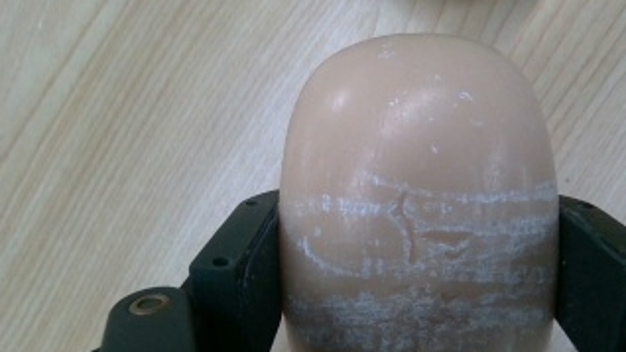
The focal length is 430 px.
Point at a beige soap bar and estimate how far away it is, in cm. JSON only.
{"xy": [420, 199], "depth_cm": 6.7}
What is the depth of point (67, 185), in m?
0.16
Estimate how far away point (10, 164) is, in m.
0.16
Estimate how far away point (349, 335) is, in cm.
7.2
